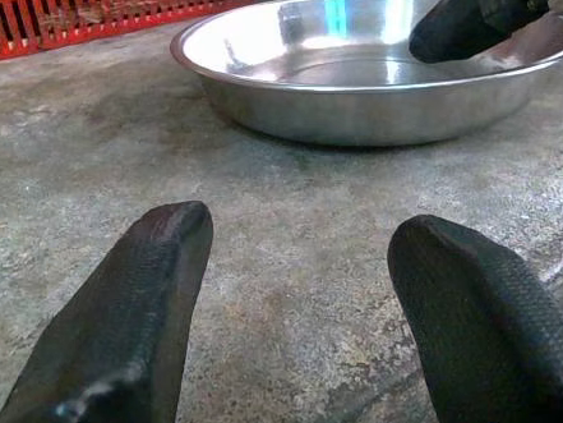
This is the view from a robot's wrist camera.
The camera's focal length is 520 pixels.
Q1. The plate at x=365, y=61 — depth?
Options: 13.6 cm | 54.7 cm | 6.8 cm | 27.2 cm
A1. 27.2 cm

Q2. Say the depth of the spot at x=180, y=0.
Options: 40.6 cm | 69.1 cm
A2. 40.6 cm

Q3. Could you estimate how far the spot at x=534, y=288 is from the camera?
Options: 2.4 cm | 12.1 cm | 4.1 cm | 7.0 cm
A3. 7.0 cm

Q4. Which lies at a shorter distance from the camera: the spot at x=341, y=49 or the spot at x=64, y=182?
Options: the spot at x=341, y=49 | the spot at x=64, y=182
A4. the spot at x=64, y=182

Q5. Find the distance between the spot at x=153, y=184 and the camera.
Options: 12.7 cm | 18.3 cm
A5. 18.3 cm

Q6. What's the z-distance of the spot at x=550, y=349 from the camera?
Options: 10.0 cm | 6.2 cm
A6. 6.2 cm

